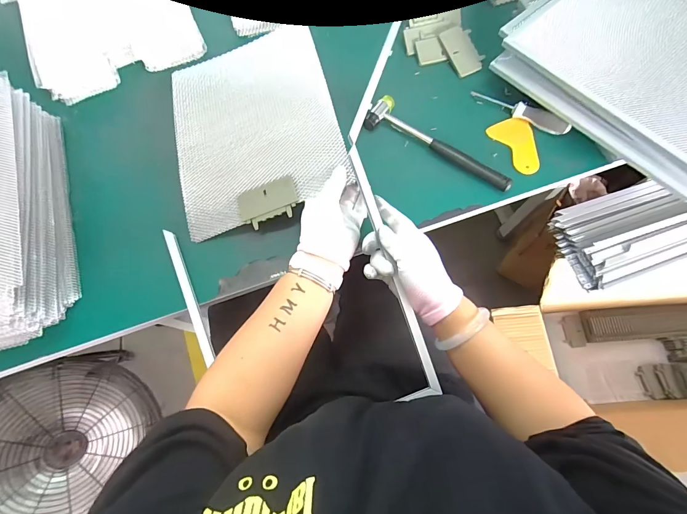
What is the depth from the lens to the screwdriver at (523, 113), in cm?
55.1
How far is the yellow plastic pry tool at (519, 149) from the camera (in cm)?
54.0
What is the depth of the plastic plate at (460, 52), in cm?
59.0
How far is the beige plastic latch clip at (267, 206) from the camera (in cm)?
48.0
